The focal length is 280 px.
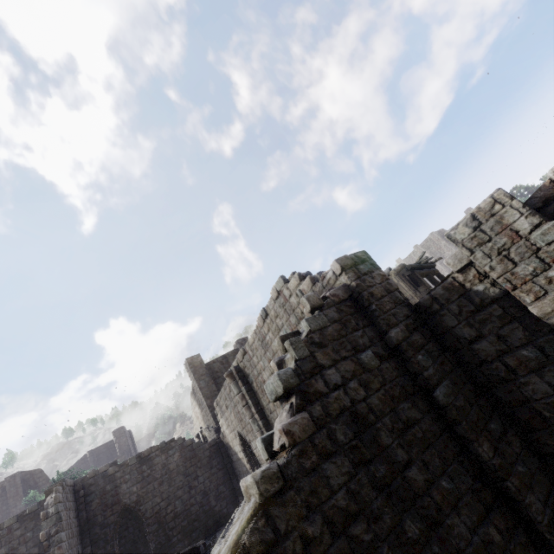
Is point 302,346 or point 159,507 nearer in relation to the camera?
point 302,346

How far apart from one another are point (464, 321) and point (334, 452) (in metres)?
4.18

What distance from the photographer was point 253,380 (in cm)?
1388

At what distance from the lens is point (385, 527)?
4.20 meters

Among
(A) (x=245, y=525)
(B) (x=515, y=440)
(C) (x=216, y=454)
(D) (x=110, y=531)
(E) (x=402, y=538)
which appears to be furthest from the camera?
(C) (x=216, y=454)

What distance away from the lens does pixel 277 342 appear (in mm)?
6309

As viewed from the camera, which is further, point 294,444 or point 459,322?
point 459,322

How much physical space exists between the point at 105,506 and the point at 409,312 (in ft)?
71.4

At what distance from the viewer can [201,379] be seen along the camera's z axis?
2352 cm

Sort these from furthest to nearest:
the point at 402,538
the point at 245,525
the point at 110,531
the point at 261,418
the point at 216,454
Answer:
the point at 216,454, the point at 110,531, the point at 261,418, the point at 402,538, the point at 245,525

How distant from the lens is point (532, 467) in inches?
210

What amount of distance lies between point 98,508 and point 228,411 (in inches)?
377

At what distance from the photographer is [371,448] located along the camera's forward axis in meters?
4.88

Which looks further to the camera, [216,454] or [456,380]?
[216,454]

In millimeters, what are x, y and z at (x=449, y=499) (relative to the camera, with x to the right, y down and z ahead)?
(2969, 3817, 4762)

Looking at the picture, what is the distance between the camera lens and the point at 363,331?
6477 mm

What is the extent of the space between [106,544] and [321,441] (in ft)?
66.4

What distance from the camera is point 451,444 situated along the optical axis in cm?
540

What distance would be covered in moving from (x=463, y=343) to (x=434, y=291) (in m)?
1.32

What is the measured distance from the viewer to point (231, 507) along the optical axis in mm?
19094

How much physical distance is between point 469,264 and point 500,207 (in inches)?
51.5

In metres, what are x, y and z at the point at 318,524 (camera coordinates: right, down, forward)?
(0.59, 3.53, 3.96)

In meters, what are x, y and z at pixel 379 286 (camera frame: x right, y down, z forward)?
(2.66, 0.26, 7.19)
